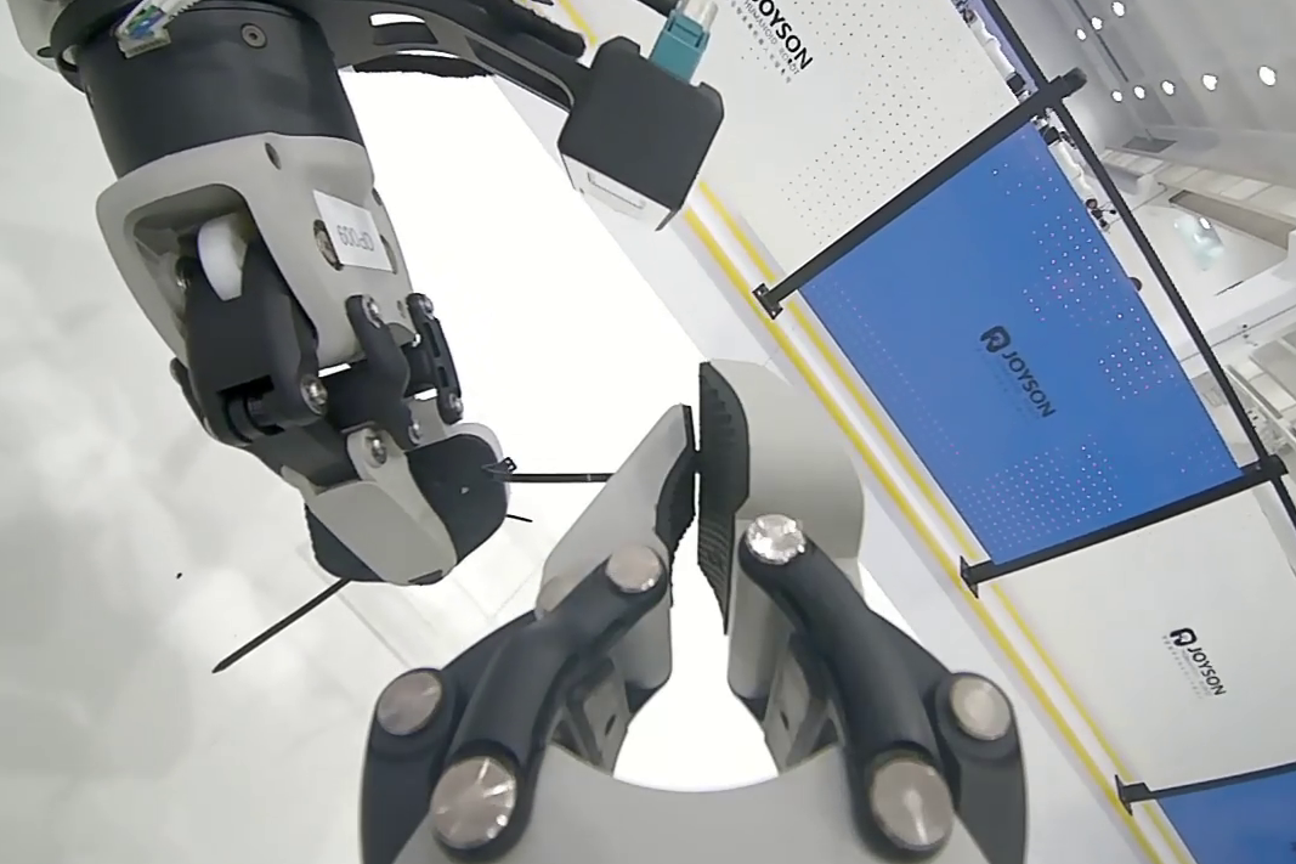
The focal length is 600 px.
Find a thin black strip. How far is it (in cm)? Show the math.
Pixel: (1267, 468)
Opposite edges: (963, 576), (1284, 464)
Apparent size = sqrt((1284 - 963)^2 + (576 - 464)^2) = 340 px
Real size ≈ 112.4 cm
Distance from the camera = focal length * real size / apparent size = 600 * 112.4 / 340 = 198.4 cm
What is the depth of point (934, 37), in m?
1.522
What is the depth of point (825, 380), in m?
2.067
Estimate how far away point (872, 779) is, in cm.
6.3
